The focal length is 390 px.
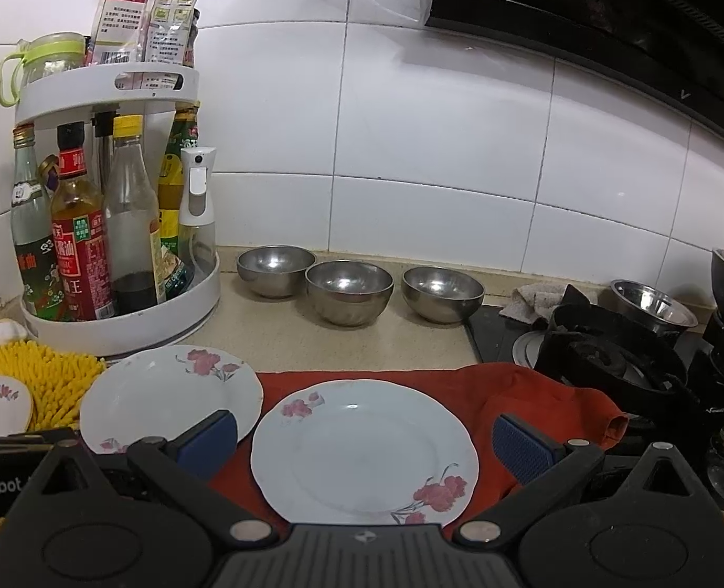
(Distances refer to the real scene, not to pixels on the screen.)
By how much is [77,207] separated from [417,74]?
1.601ft

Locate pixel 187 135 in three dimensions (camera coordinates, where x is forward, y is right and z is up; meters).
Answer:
(0.502, -0.254, 0.236)

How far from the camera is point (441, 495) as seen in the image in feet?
0.840

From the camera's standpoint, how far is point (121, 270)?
366 mm

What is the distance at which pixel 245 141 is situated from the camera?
57.0cm

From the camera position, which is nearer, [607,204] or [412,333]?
[412,333]

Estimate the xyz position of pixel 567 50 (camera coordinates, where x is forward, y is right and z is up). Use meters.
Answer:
(0.435, 0.296, 0.364)

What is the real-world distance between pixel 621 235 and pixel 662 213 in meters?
0.111

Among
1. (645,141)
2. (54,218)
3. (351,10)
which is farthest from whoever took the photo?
(645,141)

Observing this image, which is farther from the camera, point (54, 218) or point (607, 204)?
point (607, 204)

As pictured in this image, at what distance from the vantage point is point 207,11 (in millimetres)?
476

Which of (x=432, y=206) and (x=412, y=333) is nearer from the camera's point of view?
(x=412, y=333)

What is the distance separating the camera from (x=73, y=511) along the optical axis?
0.152 ft

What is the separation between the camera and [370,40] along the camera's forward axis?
0.504 m

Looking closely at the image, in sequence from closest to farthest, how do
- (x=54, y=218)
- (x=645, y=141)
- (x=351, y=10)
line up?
1. (x=54, y=218)
2. (x=351, y=10)
3. (x=645, y=141)

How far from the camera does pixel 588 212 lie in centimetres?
59.5

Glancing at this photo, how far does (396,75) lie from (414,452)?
51.3 cm

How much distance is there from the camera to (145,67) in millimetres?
308

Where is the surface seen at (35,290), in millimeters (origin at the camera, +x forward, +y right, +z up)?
(349, -390, 13)

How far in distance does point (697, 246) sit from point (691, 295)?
0.116 m

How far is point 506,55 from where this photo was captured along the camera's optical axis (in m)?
0.501

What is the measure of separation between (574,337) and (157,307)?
44.8 centimetres

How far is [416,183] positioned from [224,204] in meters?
0.313
